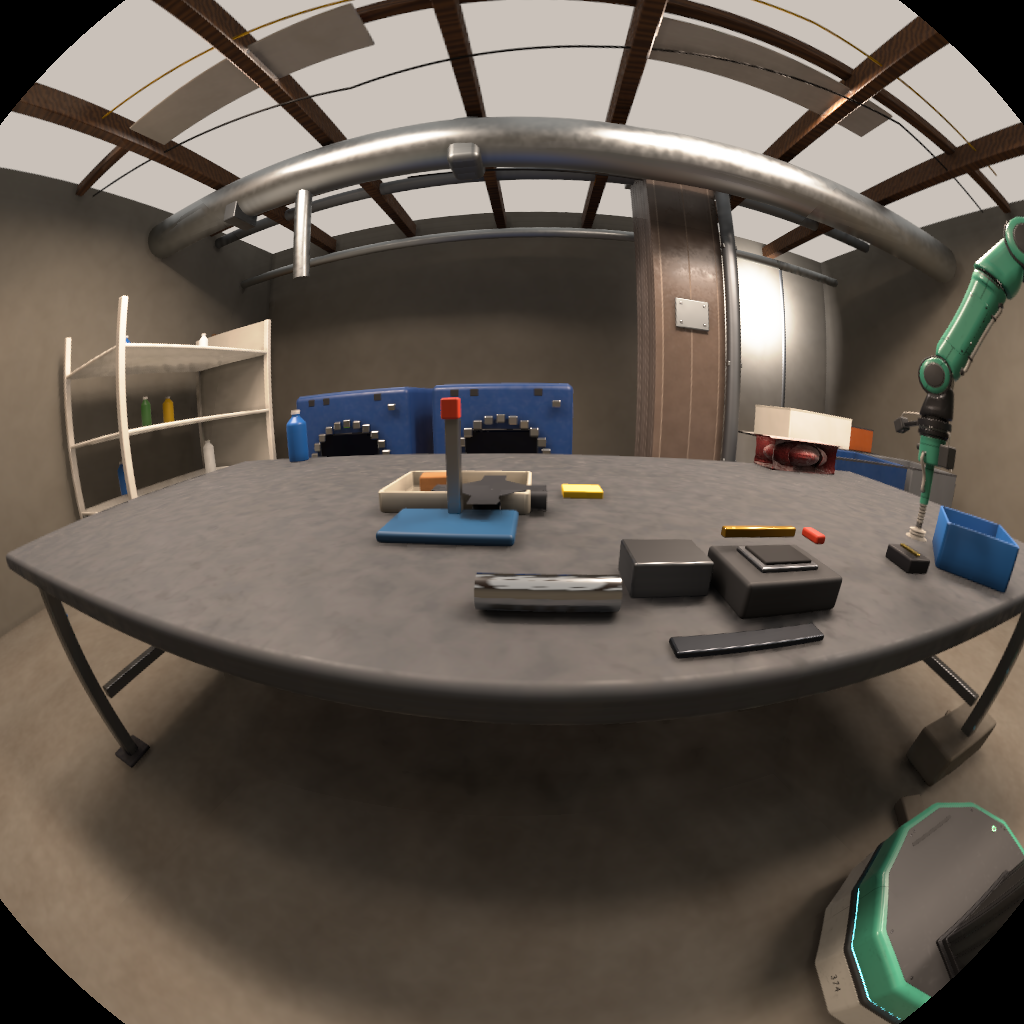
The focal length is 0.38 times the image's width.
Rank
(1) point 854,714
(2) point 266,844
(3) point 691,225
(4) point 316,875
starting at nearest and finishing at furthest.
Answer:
(4) point 316,875 → (2) point 266,844 → (1) point 854,714 → (3) point 691,225

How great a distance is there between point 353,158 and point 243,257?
2.625 m

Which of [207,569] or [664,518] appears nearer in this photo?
[207,569]

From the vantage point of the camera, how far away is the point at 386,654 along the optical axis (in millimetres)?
322

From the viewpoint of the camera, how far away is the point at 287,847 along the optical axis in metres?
0.585

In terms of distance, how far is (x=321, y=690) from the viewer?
0.301 m

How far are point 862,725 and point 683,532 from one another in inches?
47.60

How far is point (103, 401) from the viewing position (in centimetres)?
169.8

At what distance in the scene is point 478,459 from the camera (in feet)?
4.525

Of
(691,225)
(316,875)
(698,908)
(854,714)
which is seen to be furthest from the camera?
(691,225)

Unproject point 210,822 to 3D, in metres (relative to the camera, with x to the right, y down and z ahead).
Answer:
(-0.815, 0.839, 0.569)

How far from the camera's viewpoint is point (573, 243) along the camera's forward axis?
3356 mm

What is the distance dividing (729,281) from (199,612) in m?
3.084

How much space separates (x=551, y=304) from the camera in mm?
3578

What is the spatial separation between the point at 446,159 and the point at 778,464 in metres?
2.447

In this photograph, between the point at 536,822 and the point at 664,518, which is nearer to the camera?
the point at 664,518

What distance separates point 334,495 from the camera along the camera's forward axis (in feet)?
2.917

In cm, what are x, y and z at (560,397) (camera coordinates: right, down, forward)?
(28.5, -67.3, 219.5)

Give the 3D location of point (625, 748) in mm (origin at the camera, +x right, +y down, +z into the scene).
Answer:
(342, 713, 982)

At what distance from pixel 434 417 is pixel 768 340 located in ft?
12.723

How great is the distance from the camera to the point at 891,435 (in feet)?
8.226

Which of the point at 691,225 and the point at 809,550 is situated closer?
the point at 809,550

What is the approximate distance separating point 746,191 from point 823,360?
10.159 feet
